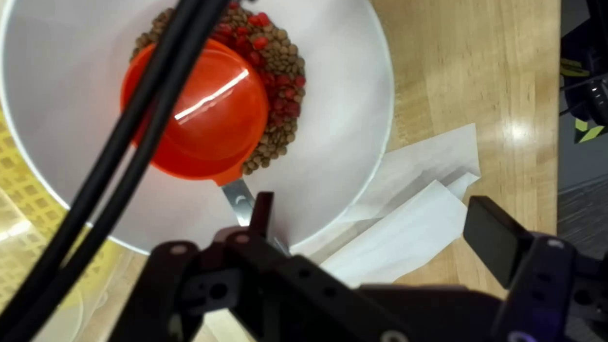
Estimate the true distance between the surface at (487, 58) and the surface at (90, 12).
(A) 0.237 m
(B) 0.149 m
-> (A)
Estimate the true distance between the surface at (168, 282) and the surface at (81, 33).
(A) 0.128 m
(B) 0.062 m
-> (A)
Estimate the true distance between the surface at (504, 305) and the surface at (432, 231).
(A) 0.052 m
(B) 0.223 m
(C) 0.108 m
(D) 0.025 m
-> (B)
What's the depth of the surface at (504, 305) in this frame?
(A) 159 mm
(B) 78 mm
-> (B)
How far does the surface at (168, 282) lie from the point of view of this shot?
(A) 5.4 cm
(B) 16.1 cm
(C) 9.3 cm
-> (C)
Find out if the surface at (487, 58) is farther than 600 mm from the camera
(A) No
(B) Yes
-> (A)
